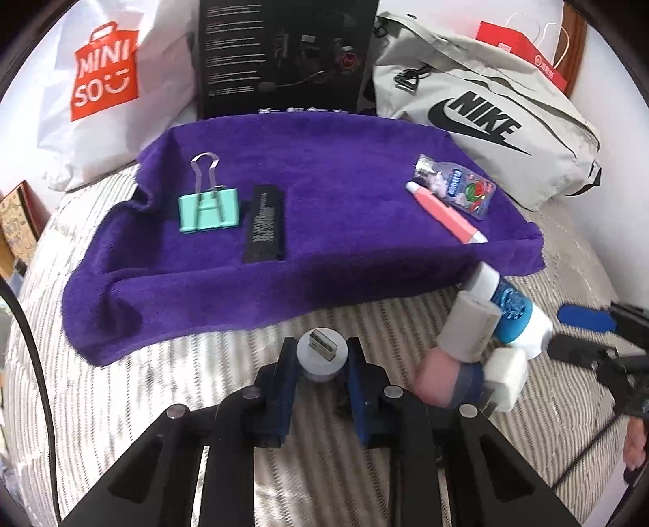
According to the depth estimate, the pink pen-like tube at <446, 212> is 183 mm from the camera.
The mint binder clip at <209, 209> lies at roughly 154 mm from the camera.
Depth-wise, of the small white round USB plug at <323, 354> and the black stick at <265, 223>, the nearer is the small white round USB plug.
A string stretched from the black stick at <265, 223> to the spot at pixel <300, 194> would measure 52 mm.
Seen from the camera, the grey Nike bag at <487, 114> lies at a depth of 204 mm.
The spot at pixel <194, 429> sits 64 mm from the camera.
